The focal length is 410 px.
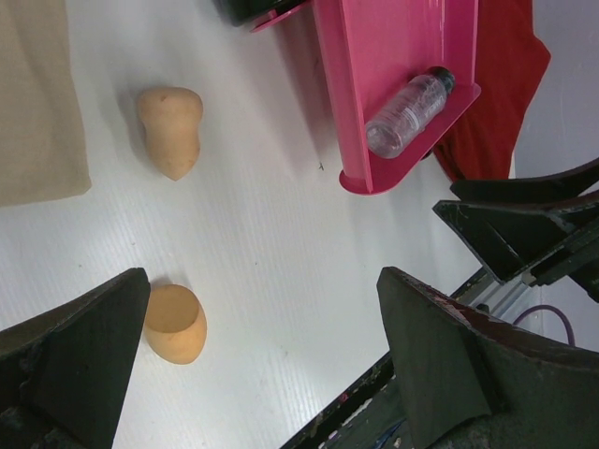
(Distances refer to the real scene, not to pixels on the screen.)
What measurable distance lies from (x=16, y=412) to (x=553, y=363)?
0.294 ft

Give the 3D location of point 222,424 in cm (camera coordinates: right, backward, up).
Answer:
(-6.1, -31.3, -15.8)

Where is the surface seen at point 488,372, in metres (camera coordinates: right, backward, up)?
(0.036, -0.080, -0.029)

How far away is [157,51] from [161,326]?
172 millimetres

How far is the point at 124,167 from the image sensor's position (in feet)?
0.798

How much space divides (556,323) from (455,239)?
0.375 m

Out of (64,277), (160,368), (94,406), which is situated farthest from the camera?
(160,368)

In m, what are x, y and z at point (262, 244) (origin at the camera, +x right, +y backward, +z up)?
(-0.030, -0.322, -0.016)

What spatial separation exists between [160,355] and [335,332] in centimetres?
19.0

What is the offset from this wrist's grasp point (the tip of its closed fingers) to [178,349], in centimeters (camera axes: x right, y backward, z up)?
(-6.1, -9.4, -5.8)

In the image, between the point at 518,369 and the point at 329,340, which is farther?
the point at 329,340

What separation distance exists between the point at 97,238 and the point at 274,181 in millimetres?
141

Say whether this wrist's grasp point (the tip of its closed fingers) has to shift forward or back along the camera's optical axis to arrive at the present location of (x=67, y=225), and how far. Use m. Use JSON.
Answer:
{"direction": "forward", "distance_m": 0.076}

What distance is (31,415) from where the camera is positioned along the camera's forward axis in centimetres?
7.0

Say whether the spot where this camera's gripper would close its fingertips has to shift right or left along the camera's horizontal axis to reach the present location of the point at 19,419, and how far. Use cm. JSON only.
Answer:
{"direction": "left", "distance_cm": 3.5}

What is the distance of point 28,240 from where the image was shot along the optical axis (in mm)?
211

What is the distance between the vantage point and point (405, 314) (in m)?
0.123

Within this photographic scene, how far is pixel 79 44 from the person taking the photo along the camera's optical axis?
0.718 ft

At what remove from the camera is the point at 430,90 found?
0.326 m

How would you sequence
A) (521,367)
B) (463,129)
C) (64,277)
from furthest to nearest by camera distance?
(463,129) > (64,277) > (521,367)

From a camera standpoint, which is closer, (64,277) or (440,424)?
(440,424)

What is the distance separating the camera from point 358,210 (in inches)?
15.57

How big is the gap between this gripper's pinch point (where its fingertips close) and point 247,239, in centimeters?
16.6

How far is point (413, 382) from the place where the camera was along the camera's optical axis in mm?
118

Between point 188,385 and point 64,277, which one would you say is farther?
point 188,385

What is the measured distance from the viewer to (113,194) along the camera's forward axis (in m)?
0.240

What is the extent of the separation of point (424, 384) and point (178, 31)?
251mm
